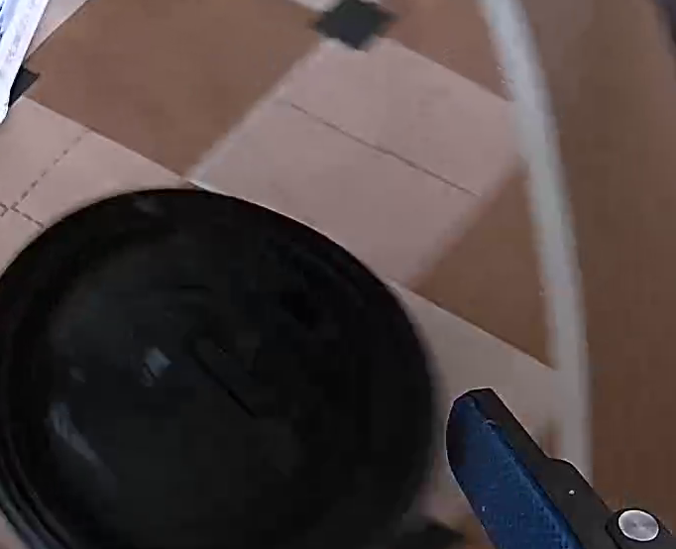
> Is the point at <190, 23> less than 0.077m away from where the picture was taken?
No
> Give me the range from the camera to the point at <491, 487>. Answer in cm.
Approximately 10cm
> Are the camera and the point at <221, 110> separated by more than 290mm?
No
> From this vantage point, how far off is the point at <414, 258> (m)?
Approximately 0.16m
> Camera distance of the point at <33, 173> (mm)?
Approximately 145mm
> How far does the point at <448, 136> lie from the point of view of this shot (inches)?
Approximately 7in
